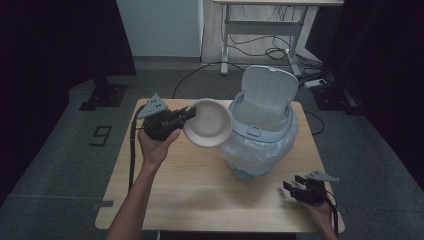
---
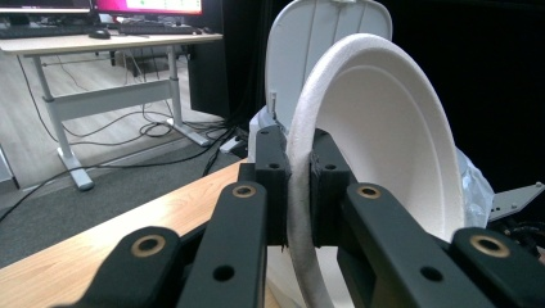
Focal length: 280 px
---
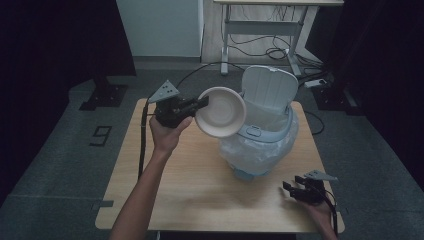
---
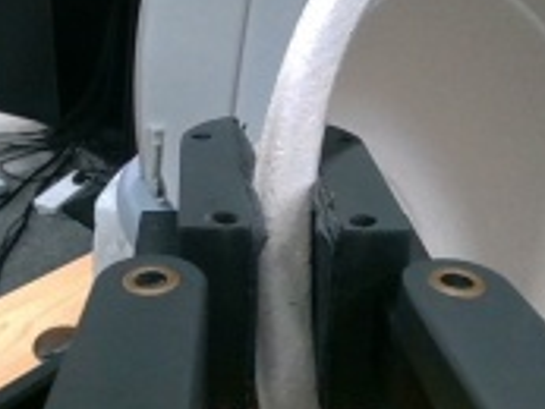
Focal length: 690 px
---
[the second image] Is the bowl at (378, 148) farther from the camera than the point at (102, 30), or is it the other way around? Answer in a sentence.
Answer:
Checking the bowl at (378, 148) against the point at (102, 30), the farther from the camera turns out to be the point at (102, 30).
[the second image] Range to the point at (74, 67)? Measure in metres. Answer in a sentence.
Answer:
Seen from the camera, the point at (74, 67) lies at a depth of 3.17 metres.
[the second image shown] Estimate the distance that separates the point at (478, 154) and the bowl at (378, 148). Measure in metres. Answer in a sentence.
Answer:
In the real scene, the point at (478, 154) and the bowl at (378, 148) are separated by 1.03 metres, point to point.
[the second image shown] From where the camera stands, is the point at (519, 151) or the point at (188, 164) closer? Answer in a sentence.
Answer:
Of the point at (519, 151) and the point at (188, 164), nearest the camera position is the point at (519, 151).
